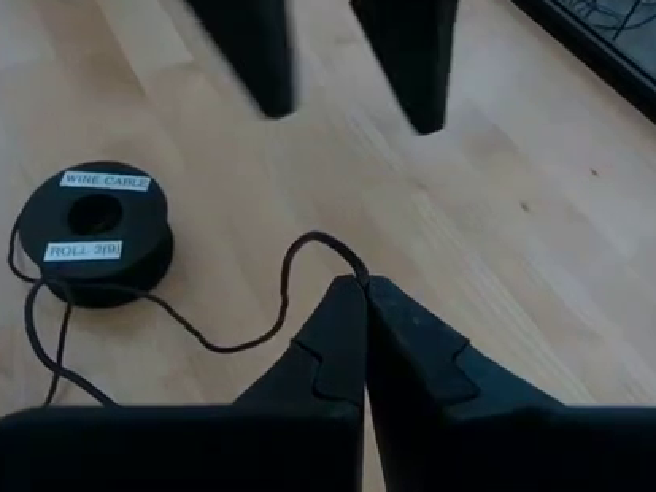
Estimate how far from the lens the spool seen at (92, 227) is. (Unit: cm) Roughly 25.6 cm from the viewpoint.
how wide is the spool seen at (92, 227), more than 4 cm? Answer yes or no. yes
